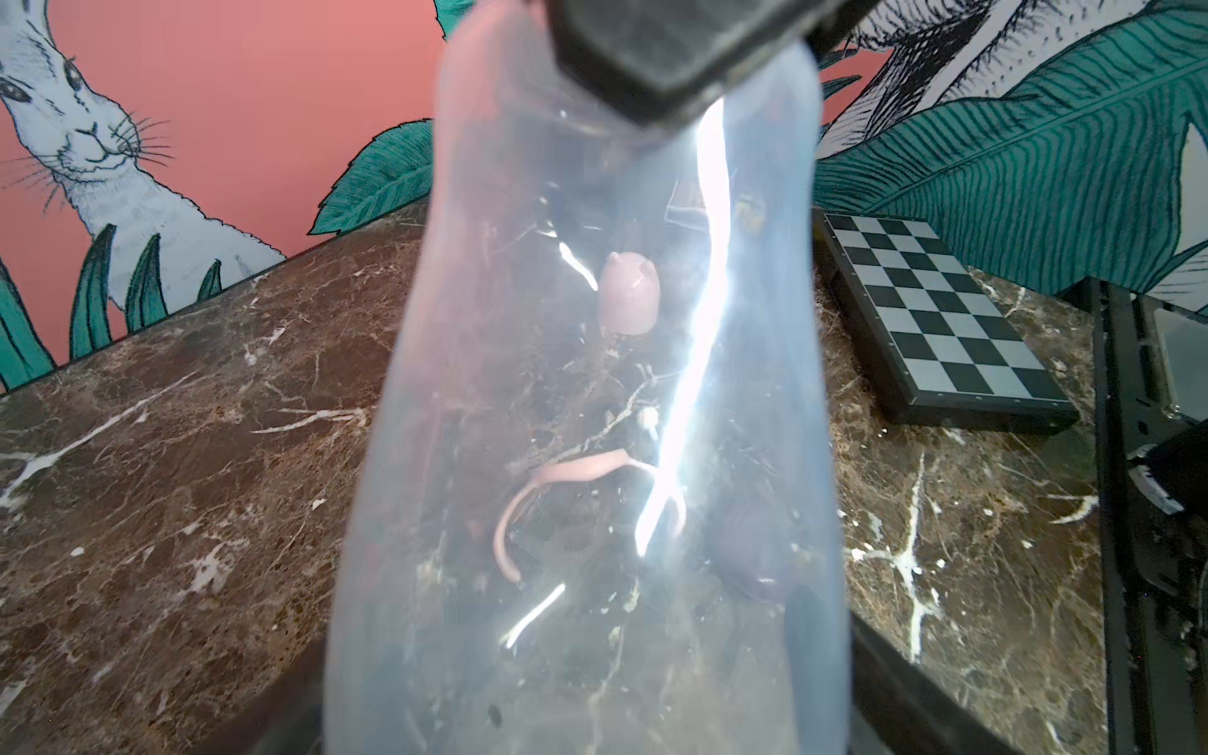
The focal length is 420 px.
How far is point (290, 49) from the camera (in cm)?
40.6
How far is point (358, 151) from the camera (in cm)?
49.7
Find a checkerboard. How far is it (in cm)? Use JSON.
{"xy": [954, 370], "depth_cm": 36.9}
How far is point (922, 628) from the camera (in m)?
0.27
